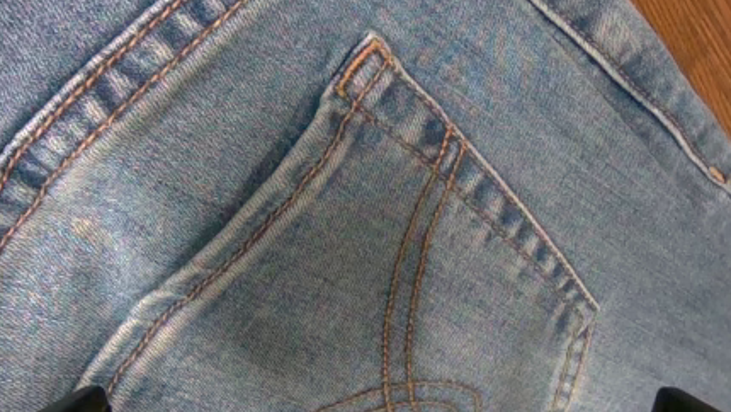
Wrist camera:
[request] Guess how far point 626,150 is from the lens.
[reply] Point 626,150 sits about 163 mm away.
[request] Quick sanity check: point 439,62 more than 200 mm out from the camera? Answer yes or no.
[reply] No
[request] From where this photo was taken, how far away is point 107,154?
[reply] The camera is 115 mm from point 107,154.
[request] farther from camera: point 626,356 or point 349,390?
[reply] Point 626,356 is further away.
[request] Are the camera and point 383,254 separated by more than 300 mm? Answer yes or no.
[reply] No
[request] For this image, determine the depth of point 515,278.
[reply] 158 mm from the camera.
